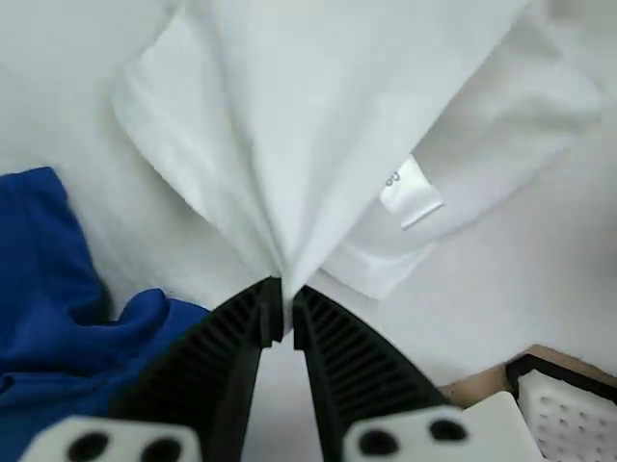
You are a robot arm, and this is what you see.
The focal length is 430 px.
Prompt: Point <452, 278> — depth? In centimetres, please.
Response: 22 centimetres

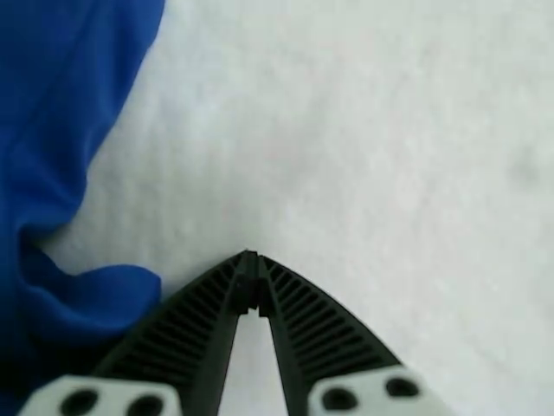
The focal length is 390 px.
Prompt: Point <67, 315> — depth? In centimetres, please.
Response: 8 centimetres

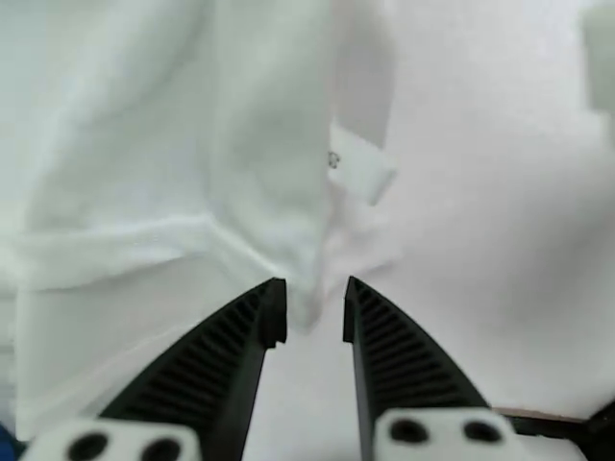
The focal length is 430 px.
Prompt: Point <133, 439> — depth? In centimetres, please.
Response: 7 centimetres

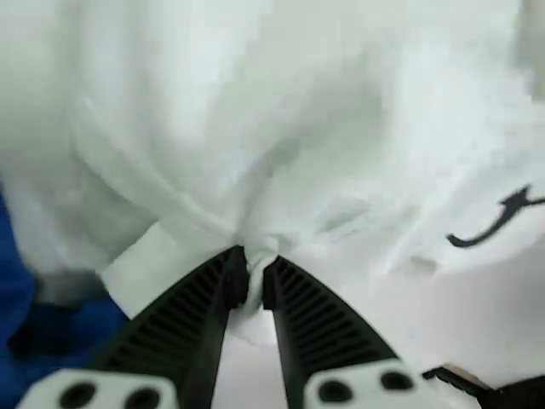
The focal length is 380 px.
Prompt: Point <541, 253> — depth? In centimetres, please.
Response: 19 centimetres

